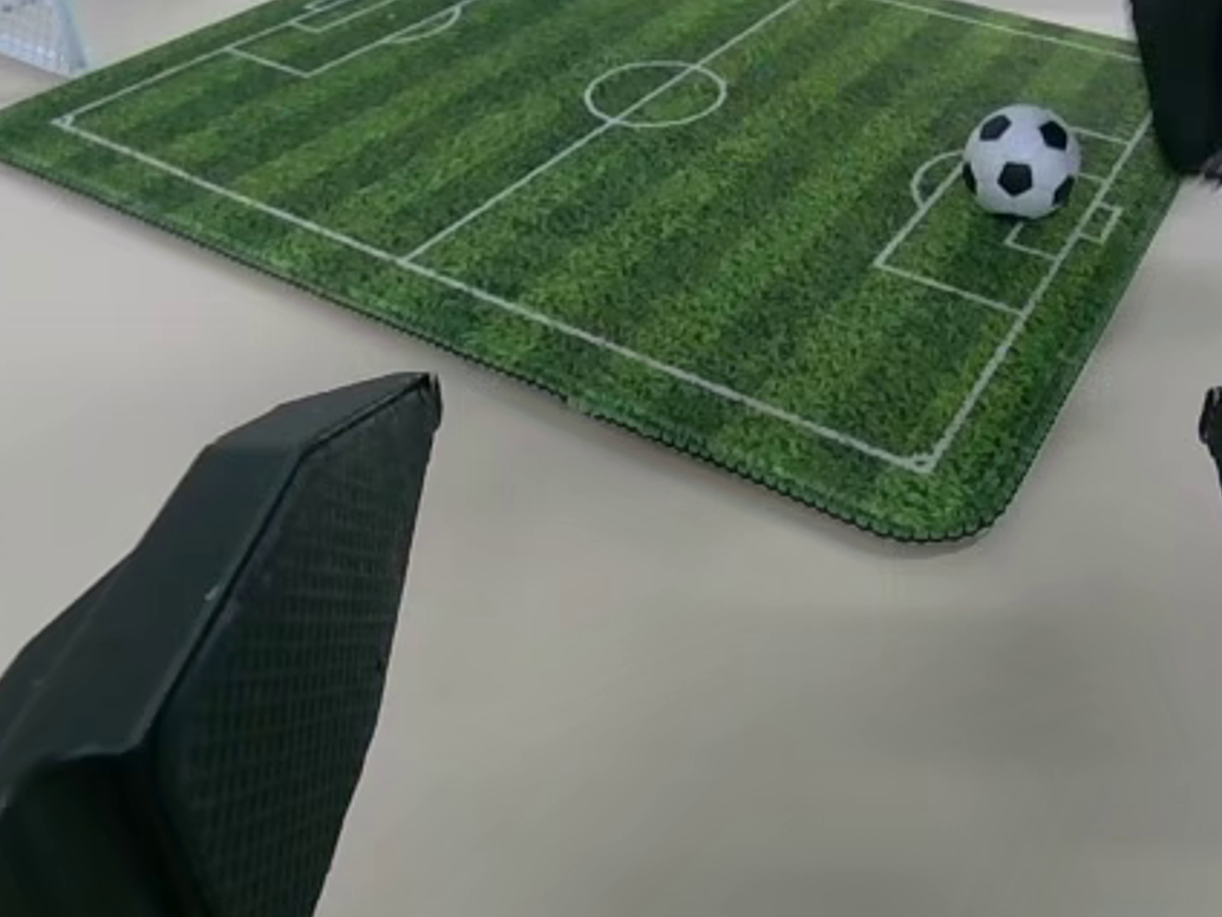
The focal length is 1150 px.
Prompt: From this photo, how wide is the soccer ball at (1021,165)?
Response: roughly 2.2 cm

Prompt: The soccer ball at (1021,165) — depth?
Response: roughly 22.1 cm

